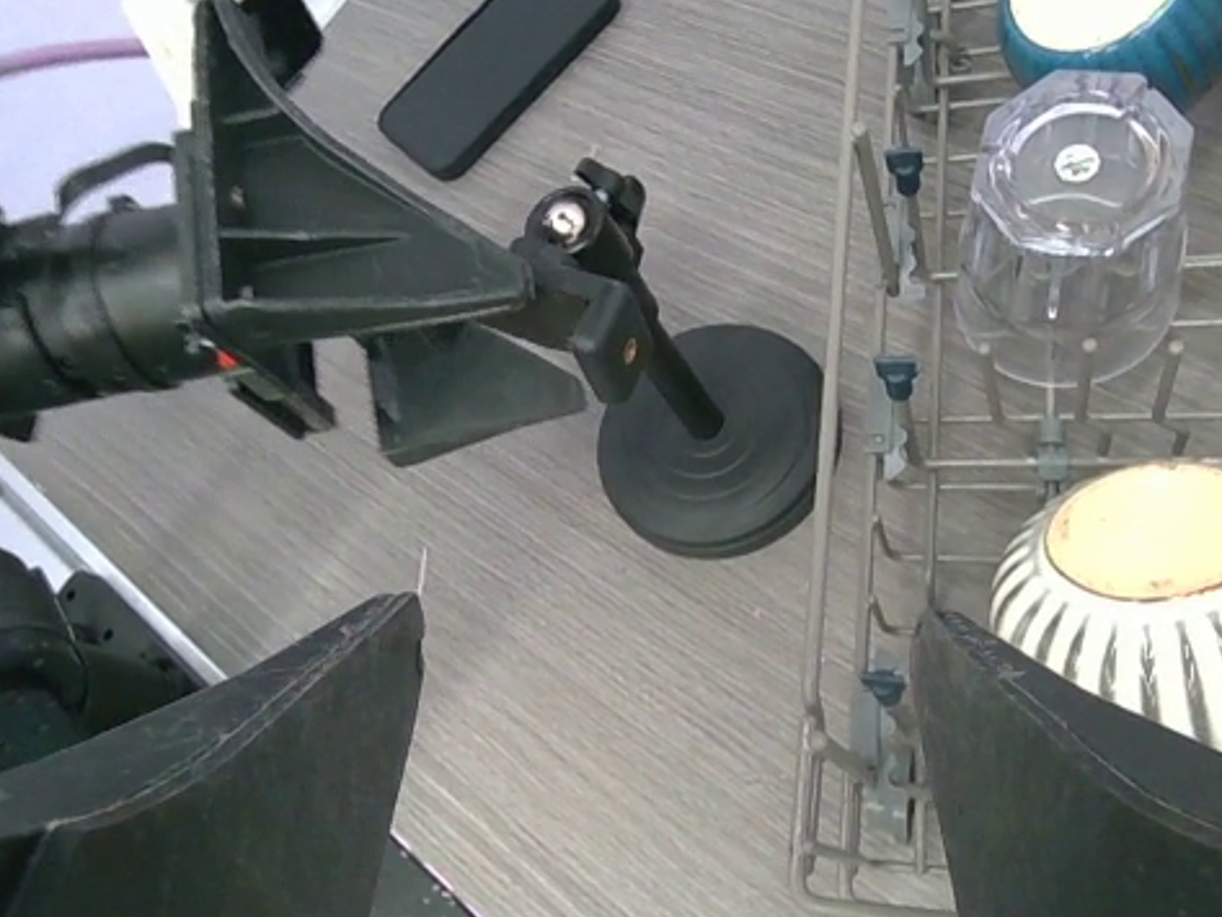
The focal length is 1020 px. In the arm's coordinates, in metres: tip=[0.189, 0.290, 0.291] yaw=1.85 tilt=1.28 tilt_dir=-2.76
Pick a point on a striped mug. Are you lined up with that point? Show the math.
Striped mug: at (1181, 577)
Spot straight below the gripper: (859, 787)
Offset right in the picture ≈ 0.092 m
Offset up in the picture ≈ 0.043 m
Picture right, in the arm's axes = (cos(yaw), sin(yaw)) = (cos(1.85), sin(1.85)) = (-0.276, 0.961)
Picture up, in the arm's axes = (-sin(yaw), cos(yaw)) = (-0.961, -0.276)
Move = offset right × picture right + offset up × picture up = 0.092 × (-0.276, 0.961) + 0.043 × (-0.961, -0.276) = (-0.067, 0.077) m
Goal = tip + move = (0.189, 0.290) + (-0.067, 0.077) = (0.122, 0.367) m
Distance to move = √((-0.067)² + 0.077²) = 0.102 m
Lined up (within 0.02 m)? 0.102 ≥ 0.02, so no
